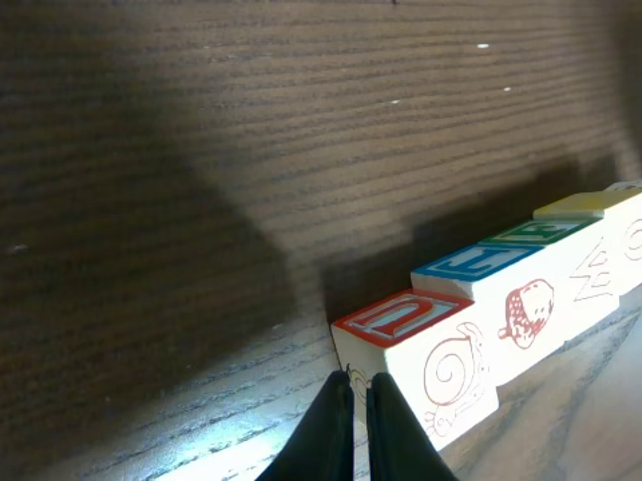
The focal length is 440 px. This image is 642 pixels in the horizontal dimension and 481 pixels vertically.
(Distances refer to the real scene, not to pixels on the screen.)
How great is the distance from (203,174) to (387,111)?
0.058 m

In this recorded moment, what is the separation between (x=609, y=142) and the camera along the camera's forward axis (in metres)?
0.183

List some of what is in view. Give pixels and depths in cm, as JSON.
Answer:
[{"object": "red-edged block", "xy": [417, 354], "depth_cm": 9.9}]

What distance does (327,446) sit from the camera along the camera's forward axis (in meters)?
0.062

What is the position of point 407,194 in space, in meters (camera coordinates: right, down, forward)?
(0.027, -0.014, 0.134)

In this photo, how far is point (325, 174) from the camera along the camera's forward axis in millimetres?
122

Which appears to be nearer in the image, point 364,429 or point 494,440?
point 364,429

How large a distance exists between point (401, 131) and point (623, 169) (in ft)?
0.419

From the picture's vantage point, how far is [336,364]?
12.4 cm

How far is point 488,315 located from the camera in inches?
4.28

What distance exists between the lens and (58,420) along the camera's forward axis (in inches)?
3.77

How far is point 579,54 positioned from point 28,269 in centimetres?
20.4

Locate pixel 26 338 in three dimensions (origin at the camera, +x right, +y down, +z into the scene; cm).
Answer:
(-5.9, 2.0, 9.3)

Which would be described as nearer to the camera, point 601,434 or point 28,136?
point 28,136

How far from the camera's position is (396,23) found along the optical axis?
0.132 meters

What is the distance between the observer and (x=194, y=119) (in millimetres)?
107

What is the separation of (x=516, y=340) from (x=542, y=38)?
0.122 meters

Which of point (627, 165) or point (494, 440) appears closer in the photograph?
point (494, 440)
